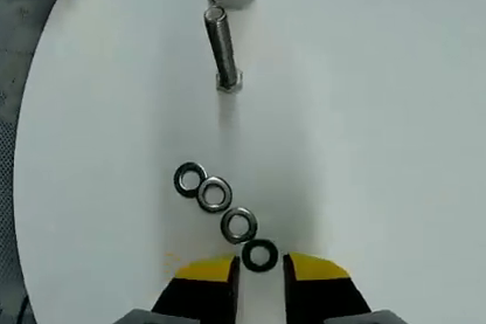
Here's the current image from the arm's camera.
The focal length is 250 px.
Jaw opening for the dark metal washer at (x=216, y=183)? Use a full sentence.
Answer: The breadth of the dark metal washer at (x=216, y=183) is about 20 millimeters.
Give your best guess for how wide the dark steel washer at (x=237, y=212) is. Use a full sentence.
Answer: The estimated width of the dark steel washer at (x=237, y=212) is 20 millimeters.
